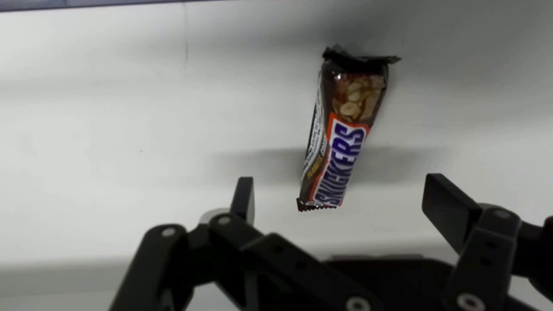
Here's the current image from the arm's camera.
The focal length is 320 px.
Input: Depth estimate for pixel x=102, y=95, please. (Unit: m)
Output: 0.169 m
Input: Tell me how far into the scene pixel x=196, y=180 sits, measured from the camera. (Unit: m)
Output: 0.223 m
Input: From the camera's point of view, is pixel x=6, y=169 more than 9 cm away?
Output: yes
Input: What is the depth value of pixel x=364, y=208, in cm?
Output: 25.3 cm
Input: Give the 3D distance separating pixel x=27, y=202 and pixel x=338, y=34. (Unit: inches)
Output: 9.9 in
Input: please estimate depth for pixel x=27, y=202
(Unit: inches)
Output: 9.3 in
